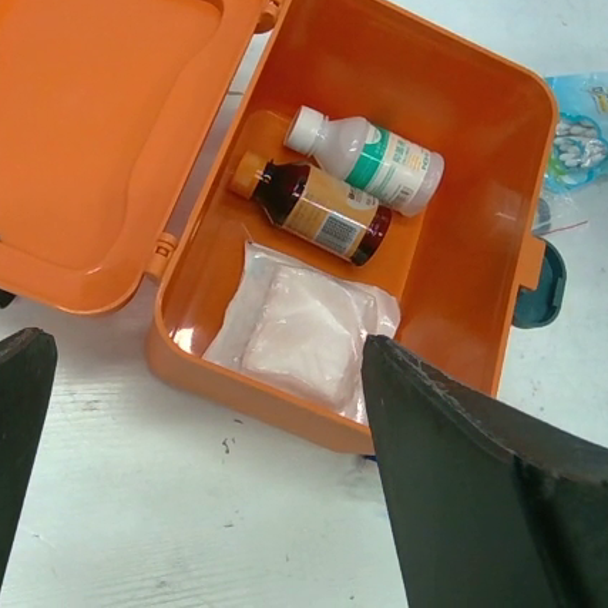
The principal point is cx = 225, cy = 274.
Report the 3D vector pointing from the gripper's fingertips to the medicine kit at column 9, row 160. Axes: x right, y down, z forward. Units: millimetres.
[-102, -73, 153]

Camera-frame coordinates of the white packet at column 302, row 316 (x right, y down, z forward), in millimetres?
[47, 26, 376]

